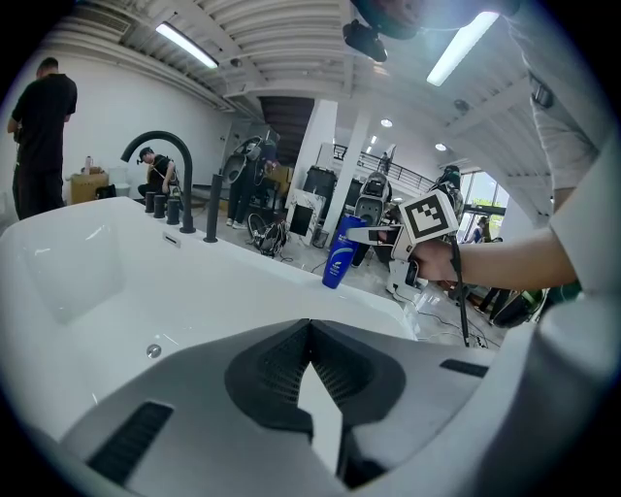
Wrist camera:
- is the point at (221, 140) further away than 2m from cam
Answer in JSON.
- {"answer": true}
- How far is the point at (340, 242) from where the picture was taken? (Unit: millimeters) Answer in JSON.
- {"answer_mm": 333}
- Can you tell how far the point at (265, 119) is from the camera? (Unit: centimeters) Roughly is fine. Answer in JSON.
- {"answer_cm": 299}
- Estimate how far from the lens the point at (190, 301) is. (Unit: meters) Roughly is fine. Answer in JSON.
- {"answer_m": 0.42}
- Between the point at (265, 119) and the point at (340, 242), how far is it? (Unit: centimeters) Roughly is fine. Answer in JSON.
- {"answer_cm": 441}
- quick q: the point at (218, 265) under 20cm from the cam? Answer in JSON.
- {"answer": false}
